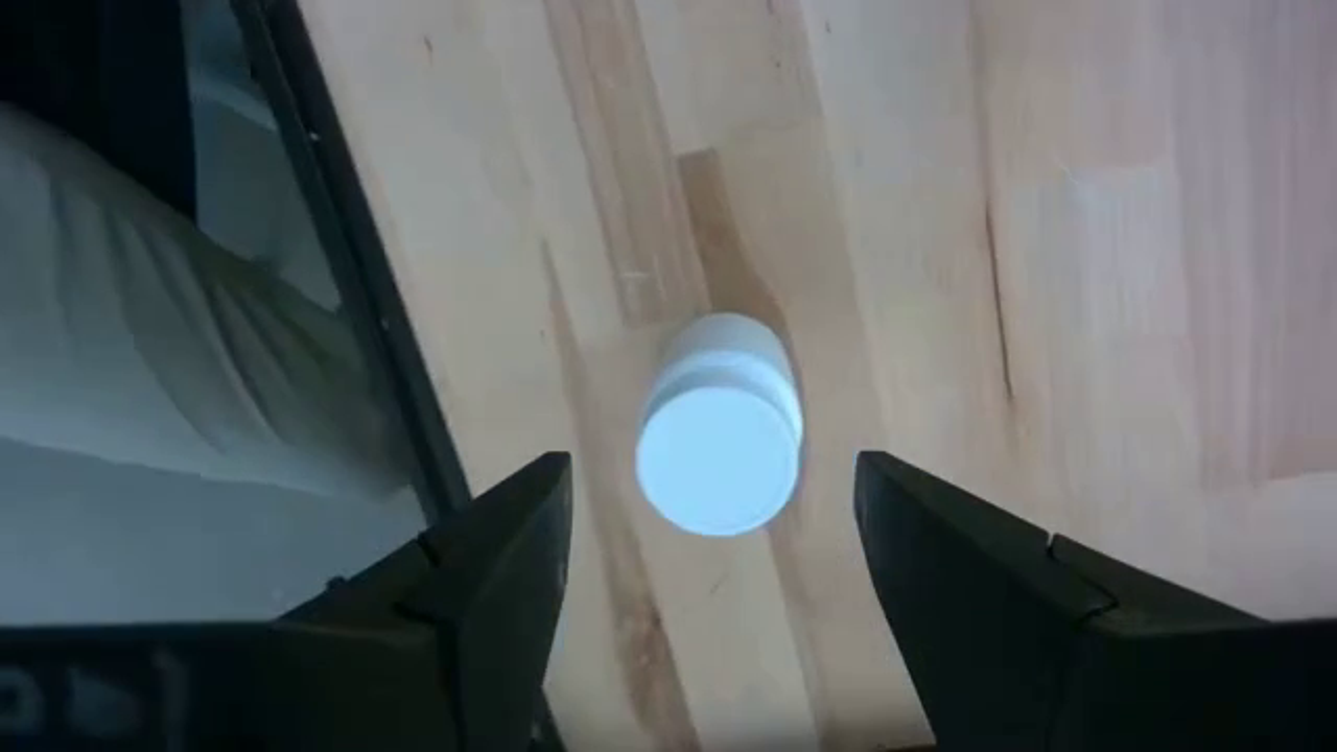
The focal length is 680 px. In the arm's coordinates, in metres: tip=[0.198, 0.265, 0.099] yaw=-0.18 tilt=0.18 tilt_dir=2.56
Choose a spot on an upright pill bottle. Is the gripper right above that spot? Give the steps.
Upright pill bottle: pixel (717, 427)
Spot straight below the gripper: (745, 409)
Gap right in the image ≈ -0.006 m
Gap up in the image ≈ -0.004 m
Image right, in the arm's axes = (cos(yaw), sin(yaw)) = (cos(-0.18), sin(-0.18)) = (0.984, -0.179)
Image up, in the arm's axes = (-sin(yaw), cos(yaw)) = (0.179, 0.984)
Move = gap right × image right + gap up × image up = -0.006 × (0.984, -0.179) + (-0.004) × (0.179, 0.984) = (-0.007, -0.003) m
New position = tip + move = (0.198, 0.265) + (-0.007, -0.003) = (0.191, 0.262) m
Length of the move = √((-0.007)² + (-0.003)²) = 0.008 m
Lined up (within 0.02 m)? 0.008 < 0.02, so yes
